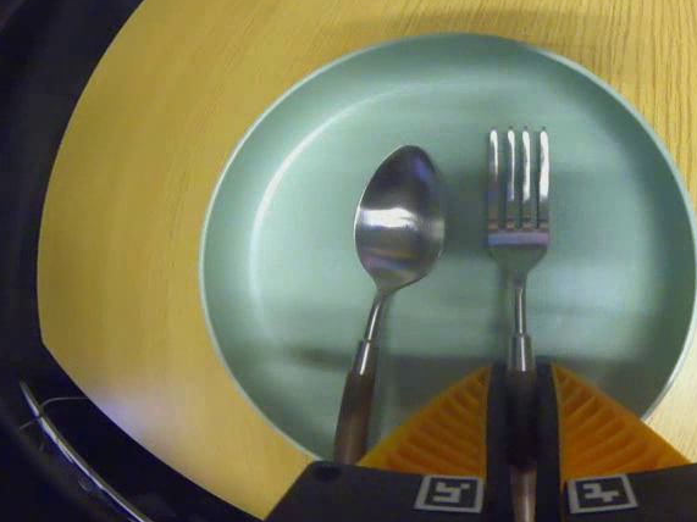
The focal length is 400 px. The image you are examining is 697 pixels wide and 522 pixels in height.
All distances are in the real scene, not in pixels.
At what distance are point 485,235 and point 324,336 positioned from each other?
0.277ft

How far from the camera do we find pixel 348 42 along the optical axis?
19.5 cm

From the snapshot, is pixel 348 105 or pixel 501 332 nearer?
pixel 501 332

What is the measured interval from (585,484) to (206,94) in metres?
0.290

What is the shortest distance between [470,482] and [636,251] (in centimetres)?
11.3

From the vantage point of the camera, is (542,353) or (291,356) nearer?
(542,353)

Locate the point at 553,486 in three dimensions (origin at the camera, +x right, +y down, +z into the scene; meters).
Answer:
(0.037, 0.060, 0.068)

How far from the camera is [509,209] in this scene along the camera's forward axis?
141 mm

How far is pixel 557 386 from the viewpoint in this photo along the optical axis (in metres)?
0.114

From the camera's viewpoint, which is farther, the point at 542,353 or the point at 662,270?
the point at 542,353

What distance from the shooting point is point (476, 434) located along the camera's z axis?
96mm

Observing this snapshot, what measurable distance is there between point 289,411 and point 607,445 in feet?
0.418

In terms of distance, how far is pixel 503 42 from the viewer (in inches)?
5.14

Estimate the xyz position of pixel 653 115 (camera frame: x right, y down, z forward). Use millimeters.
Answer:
(125, -73, 123)

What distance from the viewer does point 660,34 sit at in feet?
0.392

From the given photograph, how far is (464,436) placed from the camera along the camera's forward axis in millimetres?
97

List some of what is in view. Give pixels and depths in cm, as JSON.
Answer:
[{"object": "fork", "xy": [518, 232], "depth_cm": 13.9}, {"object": "plate", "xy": [272, 251], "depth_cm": 18.6}]

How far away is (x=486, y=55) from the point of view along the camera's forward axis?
0.140m
